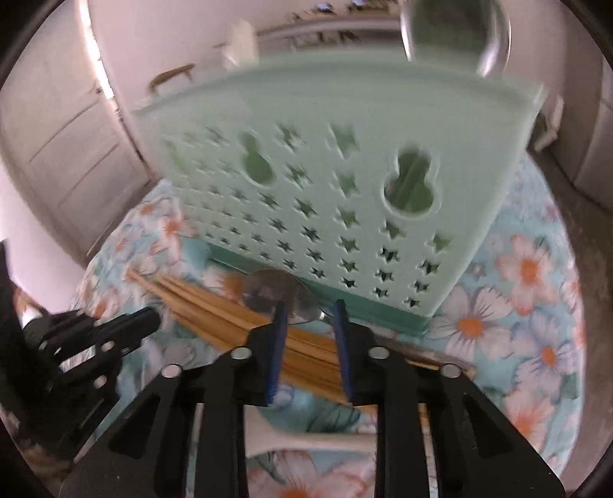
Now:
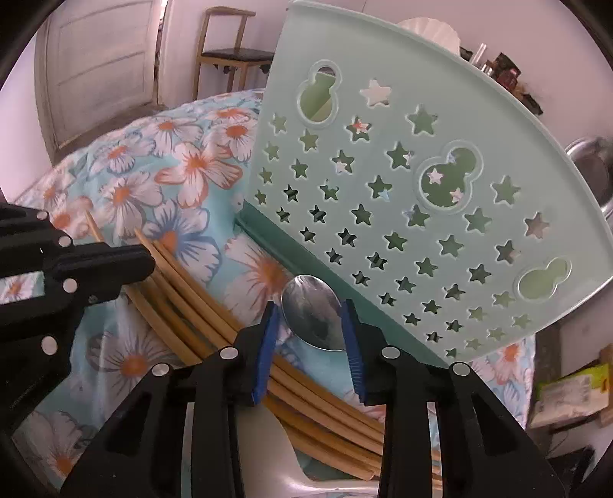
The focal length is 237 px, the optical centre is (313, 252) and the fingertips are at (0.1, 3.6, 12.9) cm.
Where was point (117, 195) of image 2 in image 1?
[129, 276]
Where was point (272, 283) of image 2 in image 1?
[235, 294]
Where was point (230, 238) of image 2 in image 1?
[203, 273]
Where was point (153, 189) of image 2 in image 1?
[150, 261]
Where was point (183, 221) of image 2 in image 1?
[174, 273]
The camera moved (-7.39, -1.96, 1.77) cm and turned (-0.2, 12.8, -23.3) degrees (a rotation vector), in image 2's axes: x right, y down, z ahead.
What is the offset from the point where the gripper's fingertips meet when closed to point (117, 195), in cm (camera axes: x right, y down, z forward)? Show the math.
Match in image 1: (129, 276)
Lens distortion: too large to triangulate
Depth ≈ 12.1 cm
Right of the camera ≈ -13.9 cm
Down from the camera ≈ -4.0 cm
From the fingertips = (right, down, depth) - fingertips = (-13.9, -4.0, 12.1) - (0.1, 3.6, 12.9) = (-14.0, -7.6, -0.8) cm
Would closing now pinch that exact spot? no
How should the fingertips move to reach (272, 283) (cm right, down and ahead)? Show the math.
Match in image 1: (235, 294)
Lens distortion: small
Corrected for the turn = (235, 294) rotated by (0.2, -12.8, 23.3) degrees = (160, 248)
Disparity in x = 160 - 272 = -112 px
Pixels from centre = 160 - 313 = -153 px
Depth = (focal length * move right - pixels from centre * move ahead) / disparity = (237 * (-7.39) - (-153) * 1.77) / (-112) = (-1751.43 - (-270.81)) / (-112) = -1480.62 / (-112) = 13.2 cm
Right of the camera = (x - centre x) * depth / focal length = (272 - 313) * 13.2 / 237 = -2.3 cm
Down from the camera = (y - centre y) * depth / focal length = (283 - 252) * 13.2 / 237 = 1.7 cm
From the fingertips = (right, down, depth) - fingertips = (-2.3, 1.7, 13.2) - (0.1, 3.6, 12.9) = (-2.4, -1.9, 0.3) cm
Would closing now pinch that exact spot? maybe
